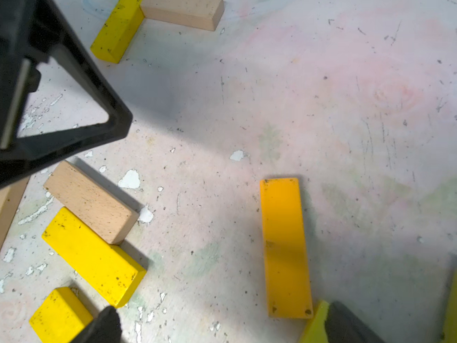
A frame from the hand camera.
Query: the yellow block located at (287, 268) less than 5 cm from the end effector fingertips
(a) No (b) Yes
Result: (a) No
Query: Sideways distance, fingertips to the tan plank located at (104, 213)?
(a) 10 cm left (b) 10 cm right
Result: (a) 10 cm left
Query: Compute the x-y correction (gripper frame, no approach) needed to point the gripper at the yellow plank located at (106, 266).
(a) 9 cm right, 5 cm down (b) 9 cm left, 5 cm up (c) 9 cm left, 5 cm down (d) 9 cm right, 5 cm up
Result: (c) 9 cm left, 5 cm down
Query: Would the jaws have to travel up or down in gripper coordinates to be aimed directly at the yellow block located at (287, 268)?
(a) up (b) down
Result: (b) down
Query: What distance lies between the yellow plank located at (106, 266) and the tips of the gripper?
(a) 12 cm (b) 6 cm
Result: (a) 12 cm
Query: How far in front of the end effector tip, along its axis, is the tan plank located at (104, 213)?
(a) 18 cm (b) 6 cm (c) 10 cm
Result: (c) 10 cm
